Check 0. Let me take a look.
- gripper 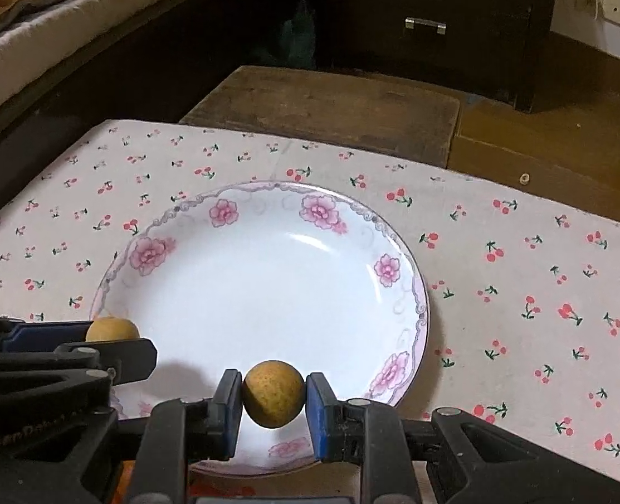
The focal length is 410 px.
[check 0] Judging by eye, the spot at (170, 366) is 223 mm from the camera.
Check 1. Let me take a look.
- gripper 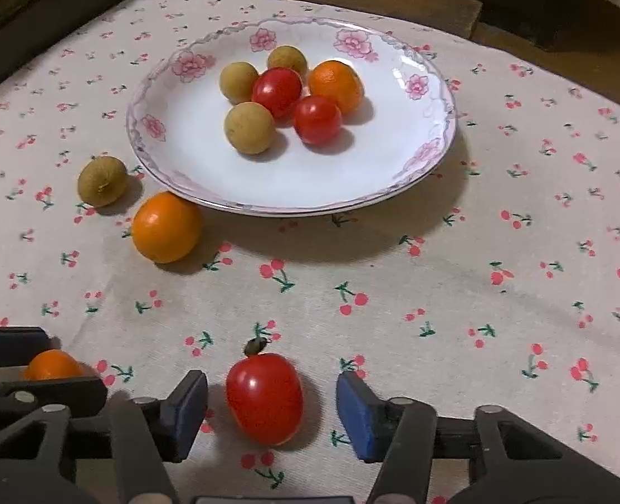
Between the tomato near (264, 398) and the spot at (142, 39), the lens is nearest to the tomato near (264, 398).
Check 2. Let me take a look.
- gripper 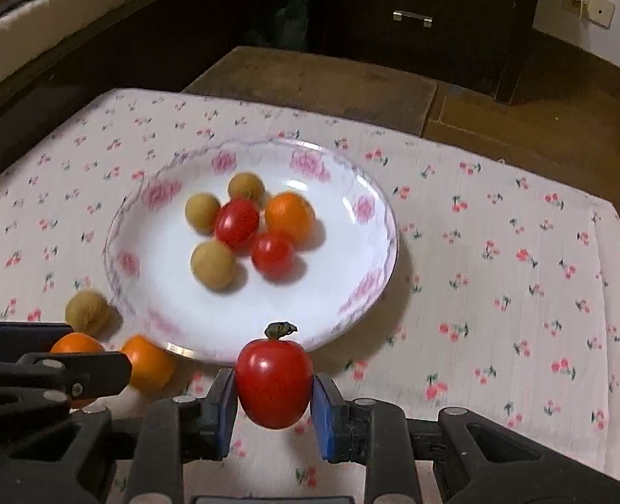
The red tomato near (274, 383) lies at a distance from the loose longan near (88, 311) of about 163 mm.
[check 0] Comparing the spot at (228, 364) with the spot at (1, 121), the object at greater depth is the spot at (1, 121).
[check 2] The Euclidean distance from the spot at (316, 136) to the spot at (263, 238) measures 151 mm.
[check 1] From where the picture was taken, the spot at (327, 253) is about 206 mm away.
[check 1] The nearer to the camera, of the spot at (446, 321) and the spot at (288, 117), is the spot at (446, 321).
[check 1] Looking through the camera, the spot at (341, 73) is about 231 mm away.
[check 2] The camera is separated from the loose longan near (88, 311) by 233 mm.
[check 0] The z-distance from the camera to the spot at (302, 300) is 251 mm.
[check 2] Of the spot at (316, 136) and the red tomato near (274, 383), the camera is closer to the red tomato near (274, 383).
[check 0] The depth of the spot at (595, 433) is 184 mm.
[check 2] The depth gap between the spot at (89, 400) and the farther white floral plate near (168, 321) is 93 mm.
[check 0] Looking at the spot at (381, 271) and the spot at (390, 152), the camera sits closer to the spot at (381, 271).
